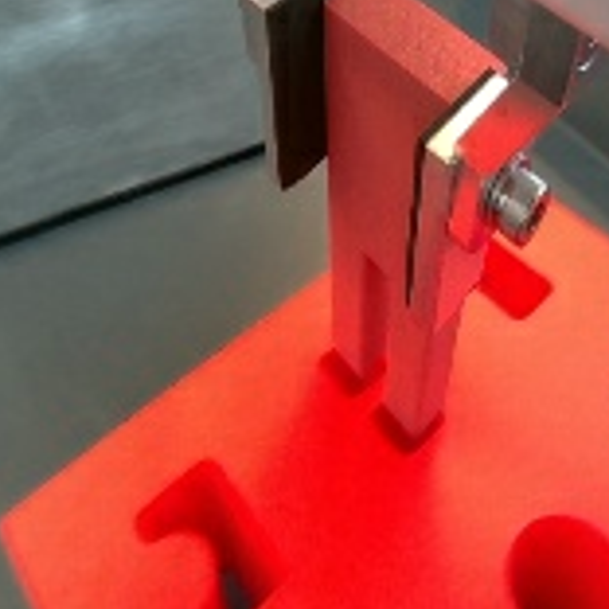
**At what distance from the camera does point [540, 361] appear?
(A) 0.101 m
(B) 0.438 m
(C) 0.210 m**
(C)

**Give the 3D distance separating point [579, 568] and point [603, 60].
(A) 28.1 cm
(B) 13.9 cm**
(A)

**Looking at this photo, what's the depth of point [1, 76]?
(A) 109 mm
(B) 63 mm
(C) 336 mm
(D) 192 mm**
(C)

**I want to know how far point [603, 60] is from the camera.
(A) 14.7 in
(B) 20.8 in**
(A)

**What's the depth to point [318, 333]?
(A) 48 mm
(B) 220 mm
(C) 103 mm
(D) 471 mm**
(B)

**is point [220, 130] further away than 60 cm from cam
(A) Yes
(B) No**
(B)

